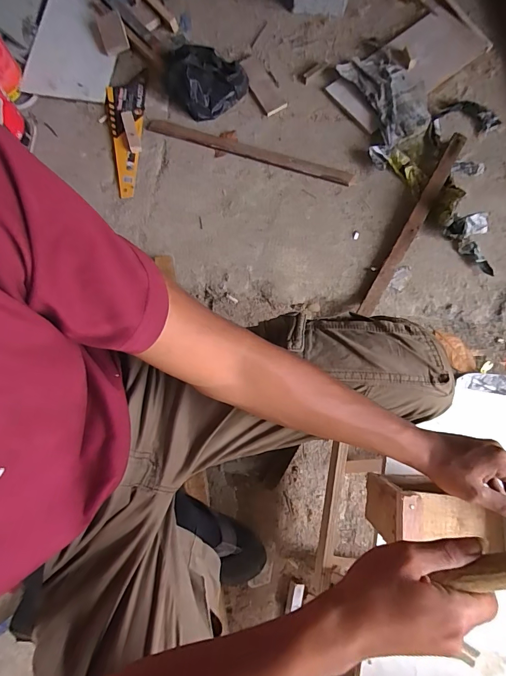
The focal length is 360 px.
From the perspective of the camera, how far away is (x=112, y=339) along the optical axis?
268 mm

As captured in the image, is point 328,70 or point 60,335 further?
point 328,70

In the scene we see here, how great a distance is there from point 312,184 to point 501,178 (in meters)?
0.468

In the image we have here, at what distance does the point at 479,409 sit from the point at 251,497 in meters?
0.466

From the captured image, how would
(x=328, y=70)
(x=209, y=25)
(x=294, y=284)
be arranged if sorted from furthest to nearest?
(x=209, y=25), (x=328, y=70), (x=294, y=284)

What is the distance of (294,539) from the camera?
761 millimetres

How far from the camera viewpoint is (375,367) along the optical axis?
419 mm

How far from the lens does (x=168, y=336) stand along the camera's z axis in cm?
28.4

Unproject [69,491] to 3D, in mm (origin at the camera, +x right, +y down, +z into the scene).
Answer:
(-174, 146, 344)

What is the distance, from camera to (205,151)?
2.923ft

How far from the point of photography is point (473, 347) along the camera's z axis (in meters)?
0.837

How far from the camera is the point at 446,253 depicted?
0.834 metres

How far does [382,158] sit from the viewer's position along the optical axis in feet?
2.854

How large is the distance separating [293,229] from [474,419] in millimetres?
539

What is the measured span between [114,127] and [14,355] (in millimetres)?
882

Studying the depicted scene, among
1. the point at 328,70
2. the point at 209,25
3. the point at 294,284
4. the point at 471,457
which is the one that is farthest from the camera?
the point at 209,25

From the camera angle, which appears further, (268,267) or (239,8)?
(239,8)

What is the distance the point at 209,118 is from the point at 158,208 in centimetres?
27.2

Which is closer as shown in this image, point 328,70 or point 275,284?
point 275,284

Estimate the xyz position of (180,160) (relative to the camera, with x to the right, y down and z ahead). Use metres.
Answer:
(-0.178, -0.438, 0.893)

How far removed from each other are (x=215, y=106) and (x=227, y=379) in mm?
837

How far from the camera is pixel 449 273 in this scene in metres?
0.828

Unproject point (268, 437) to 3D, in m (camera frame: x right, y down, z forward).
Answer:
(0.020, 0.128, 0.463)
